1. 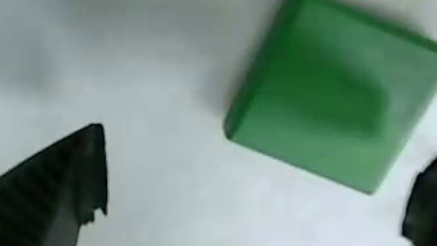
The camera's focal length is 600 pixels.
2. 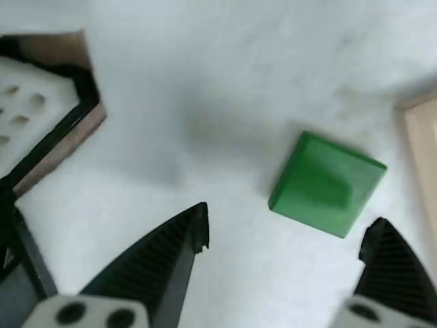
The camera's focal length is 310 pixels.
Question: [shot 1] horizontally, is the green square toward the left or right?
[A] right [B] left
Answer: [A] right

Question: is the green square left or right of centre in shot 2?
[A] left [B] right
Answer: [B] right

